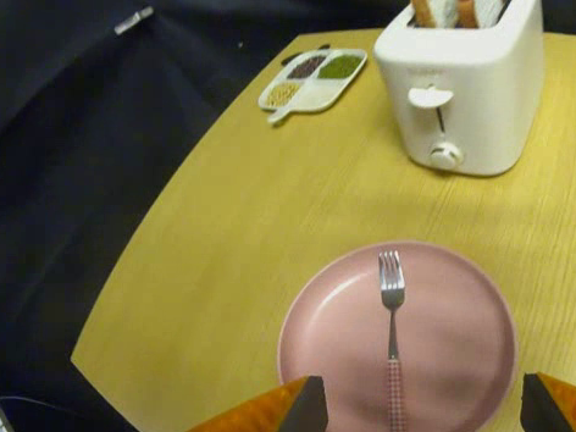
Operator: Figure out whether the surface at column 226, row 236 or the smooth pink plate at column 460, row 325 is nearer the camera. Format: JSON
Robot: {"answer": "smooth pink plate at column 460, row 325"}
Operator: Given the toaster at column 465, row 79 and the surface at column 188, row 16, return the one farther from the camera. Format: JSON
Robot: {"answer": "surface at column 188, row 16"}
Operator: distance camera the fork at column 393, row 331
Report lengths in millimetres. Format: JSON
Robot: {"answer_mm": 310}
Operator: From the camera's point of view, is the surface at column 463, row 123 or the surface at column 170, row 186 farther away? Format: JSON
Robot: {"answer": "surface at column 170, row 186"}
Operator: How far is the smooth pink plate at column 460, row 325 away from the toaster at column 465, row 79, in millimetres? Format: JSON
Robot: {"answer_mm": 226}
